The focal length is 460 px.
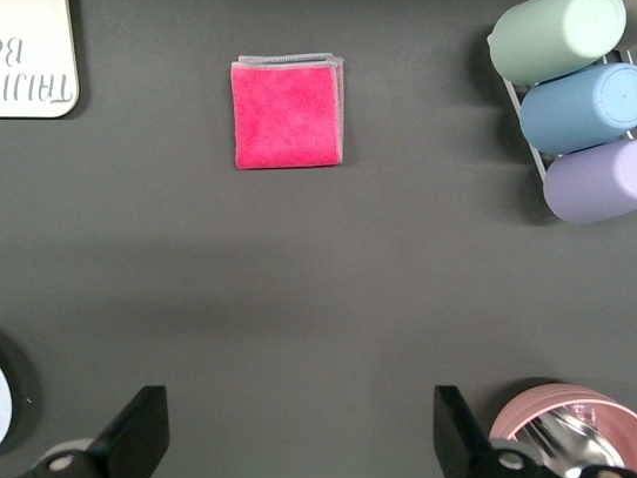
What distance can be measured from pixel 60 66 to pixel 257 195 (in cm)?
26.4

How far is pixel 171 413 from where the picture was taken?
620 millimetres

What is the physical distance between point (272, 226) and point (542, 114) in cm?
31.5

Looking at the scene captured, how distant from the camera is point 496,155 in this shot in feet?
1.74

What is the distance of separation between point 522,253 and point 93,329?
556 millimetres

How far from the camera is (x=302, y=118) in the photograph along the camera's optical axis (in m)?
0.51

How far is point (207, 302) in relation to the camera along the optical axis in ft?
1.90

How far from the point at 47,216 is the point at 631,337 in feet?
2.48

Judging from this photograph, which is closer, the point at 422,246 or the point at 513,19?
the point at 513,19

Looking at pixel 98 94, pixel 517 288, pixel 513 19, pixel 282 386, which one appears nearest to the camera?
pixel 513 19

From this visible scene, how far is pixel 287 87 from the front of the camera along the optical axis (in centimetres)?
50.2

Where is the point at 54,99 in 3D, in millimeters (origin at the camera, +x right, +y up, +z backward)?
(-303, 161, -521)

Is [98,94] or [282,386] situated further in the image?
[282,386]

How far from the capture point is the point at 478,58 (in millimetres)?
505

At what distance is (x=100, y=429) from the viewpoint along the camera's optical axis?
629 mm

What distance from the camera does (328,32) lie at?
0.50 meters

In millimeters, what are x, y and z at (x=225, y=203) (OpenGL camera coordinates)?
(-112, 42, -549)

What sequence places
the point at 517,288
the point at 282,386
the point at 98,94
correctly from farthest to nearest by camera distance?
the point at 282,386 → the point at 517,288 → the point at 98,94

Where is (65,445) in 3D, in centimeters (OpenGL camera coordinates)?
(-35.7, -29.2, -63.6)

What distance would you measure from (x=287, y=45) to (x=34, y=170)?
1.105ft

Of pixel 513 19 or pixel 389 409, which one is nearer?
pixel 513 19

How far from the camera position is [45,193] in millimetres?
551

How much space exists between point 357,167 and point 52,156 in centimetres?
36.4
